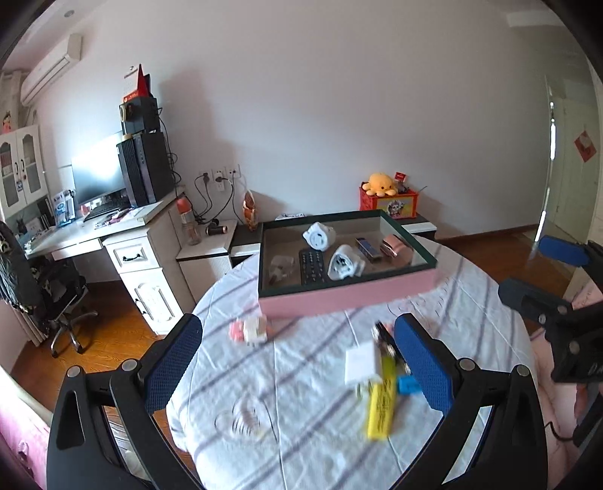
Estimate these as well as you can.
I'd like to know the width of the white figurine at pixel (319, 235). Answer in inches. The white figurine at pixel (319, 235): about 2 inches.
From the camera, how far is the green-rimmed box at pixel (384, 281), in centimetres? Roughly 31 centimetres from the viewpoint.
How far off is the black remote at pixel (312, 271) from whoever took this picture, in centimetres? It's about 39 centimetres away.
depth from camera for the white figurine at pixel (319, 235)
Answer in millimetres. The white figurine at pixel (319, 235) sits about 440 millimetres away.
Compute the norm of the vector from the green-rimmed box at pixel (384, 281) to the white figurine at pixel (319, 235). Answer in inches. ~7 inches
